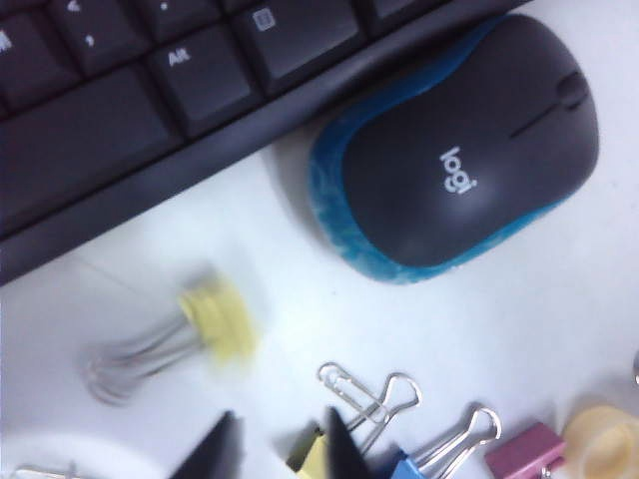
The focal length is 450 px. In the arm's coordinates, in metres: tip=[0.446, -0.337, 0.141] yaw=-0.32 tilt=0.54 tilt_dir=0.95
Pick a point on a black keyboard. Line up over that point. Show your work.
Black keyboard: at (120, 130)
Going straight down, the gripper lands at: (270, 360)
Gap right in the picture: about -0.039 m
Gap up in the picture: about 0.064 m
Picture right, in the arm's axes = (cos(yaw), sin(yaw)) = (cos(-0.32), sin(-0.32)) = (0.949, -0.315)
Picture up, in the arm's axes = (-sin(yaw), cos(yaw)) = (0.315, 0.949)
Move = gap right * picture right + gap up * picture up = -0.039 * (0.949, -0.315) + 0.064 * (0.315, 0.949) = (-0.017, 0.073) m
Goal = tip + move = (0.446, -0.337) + (-0.017, 0.073) = (0.429, -0.264) m
Distance to move = sqrt((-0.017)^2 + 0.073^2) = 0.075 m
Lined up before the move (within 0.02 m)? 0.075 >= 0.02, so no
